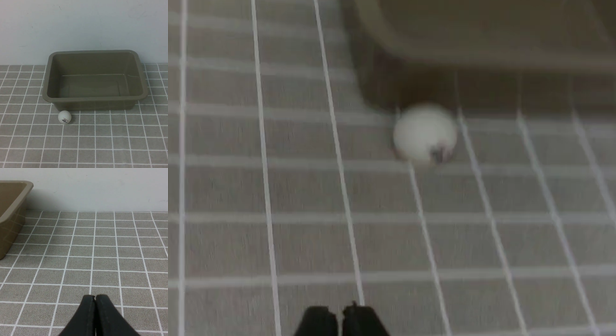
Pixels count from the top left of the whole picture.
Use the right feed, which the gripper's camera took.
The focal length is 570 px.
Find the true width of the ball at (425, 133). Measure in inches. Approx. 1.6 inches
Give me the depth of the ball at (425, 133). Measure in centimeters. Approx. 36.2 centimeters
